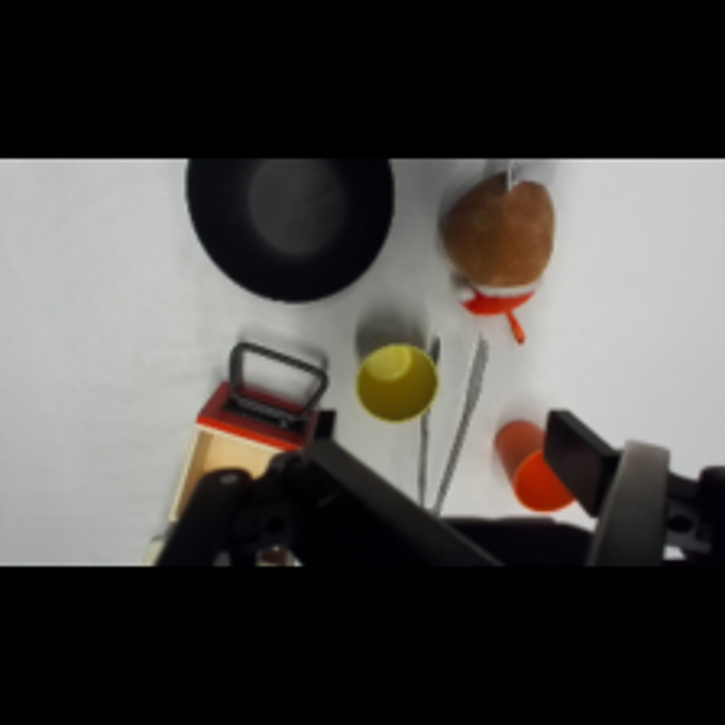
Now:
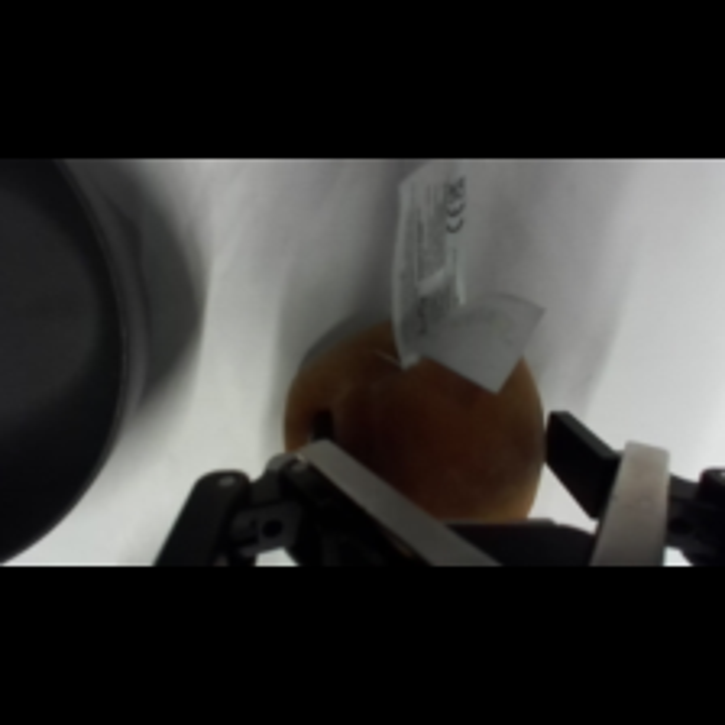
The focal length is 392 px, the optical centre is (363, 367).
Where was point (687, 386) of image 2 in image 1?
[611, 195]
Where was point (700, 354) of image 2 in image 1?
[615, 177]
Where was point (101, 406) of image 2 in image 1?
[354, 238]
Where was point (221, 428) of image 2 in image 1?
[397, 248]
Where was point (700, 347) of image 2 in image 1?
[615, 174]
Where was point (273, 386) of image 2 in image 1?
[418, 224]
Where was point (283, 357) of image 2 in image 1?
[421, 209]
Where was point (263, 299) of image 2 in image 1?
[411, 183]
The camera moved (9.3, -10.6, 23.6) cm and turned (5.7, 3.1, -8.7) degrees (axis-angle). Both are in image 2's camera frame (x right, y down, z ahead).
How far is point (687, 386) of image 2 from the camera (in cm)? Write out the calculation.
Match in image 1: (611, 195)
Lens distortion: small
Without the rotation = (611, 195) rotated by (-5.7, -3.1, 8.7) degrees = (594, 279)
Parallax in y = 279 - 386 = -107 px
Pixels from centre = 279 - 367 = -88 px
Depth = (focal length · move down - pixels from centre · move ahead) / parallax = (392 · (-10.6) - (-88) · 23.6) / (-107) = (-4155.2 - (-2076.8)) / (-107) = -2078.4 / (-107) = 19.4 cm
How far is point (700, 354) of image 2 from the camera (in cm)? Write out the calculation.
Match in image 1: (615, 177)
Lens distortion: small
Without the rotation = (615, 177) rotated by (-5.7, -3.1, 8.7) degrees = (599, 264)
Parallax in x = 599 - 700 = -101 px
Pixels from centre = 599 - 363 = 236 px
Depth = (focal length · move right - pixels from centre · move ahead) / parallax = (392 · 9.3 - 236 · 23.6) / (-101) = (3645.6 - 5569.6) / (-101) = -1924 / (-101) = 19.0 cm
